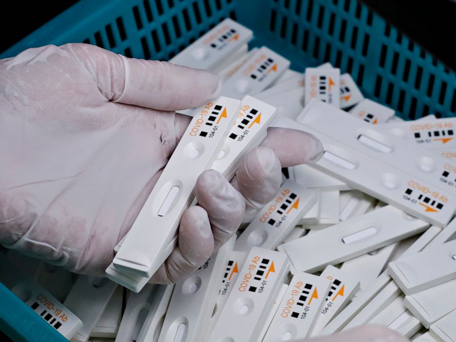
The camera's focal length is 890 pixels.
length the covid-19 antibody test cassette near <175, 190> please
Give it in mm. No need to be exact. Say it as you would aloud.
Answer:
seventy-two millimetres
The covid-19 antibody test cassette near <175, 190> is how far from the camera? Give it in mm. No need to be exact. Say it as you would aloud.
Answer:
three hundred three millimetres
